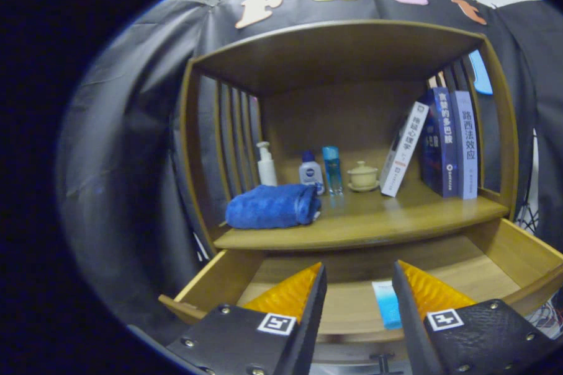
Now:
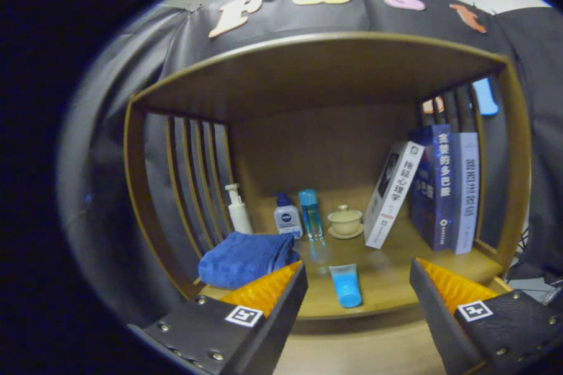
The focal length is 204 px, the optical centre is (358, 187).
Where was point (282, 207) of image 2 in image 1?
[306, 163]
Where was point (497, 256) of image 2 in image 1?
[501, 198]
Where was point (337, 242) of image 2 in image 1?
[355, 195]
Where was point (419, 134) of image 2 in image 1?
[424, 97]
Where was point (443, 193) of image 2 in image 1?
[447, 140]
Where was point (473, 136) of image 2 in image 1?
[466, 94]
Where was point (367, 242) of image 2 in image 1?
[383, 190]
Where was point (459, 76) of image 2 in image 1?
[454, 53]
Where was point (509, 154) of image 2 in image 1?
[495, 104]
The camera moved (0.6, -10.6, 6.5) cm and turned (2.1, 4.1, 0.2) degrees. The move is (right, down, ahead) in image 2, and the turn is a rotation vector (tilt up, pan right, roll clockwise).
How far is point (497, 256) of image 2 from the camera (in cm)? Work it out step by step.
Match in image 1: (501, 198)
Lens distortion: too large to triangulate
Depth by eye ≈ 26.9 cm
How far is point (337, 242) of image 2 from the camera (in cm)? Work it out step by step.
Match in image 1: (355, 195)
Lens distortion: too large to triangulate
Depth by eye ≈ 45.4 cm
